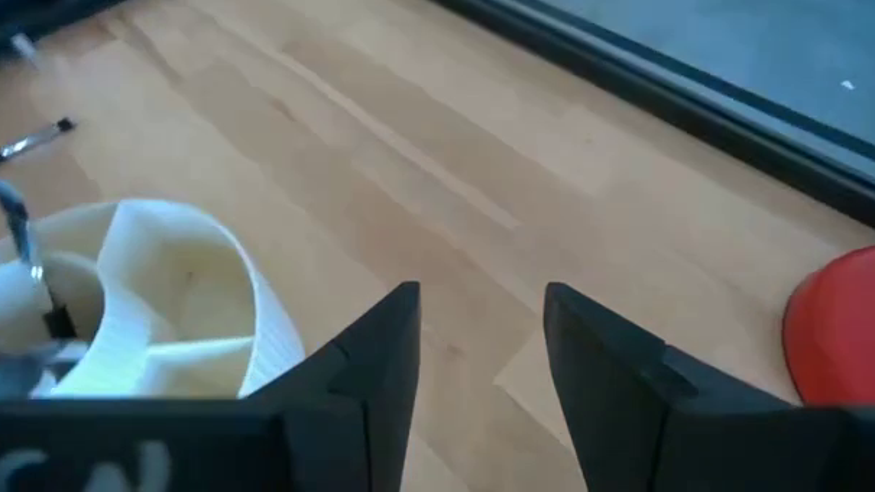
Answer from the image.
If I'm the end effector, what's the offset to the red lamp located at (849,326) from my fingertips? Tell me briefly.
It's 0.210 m right, 0.078 m down and 0.120 m forward.
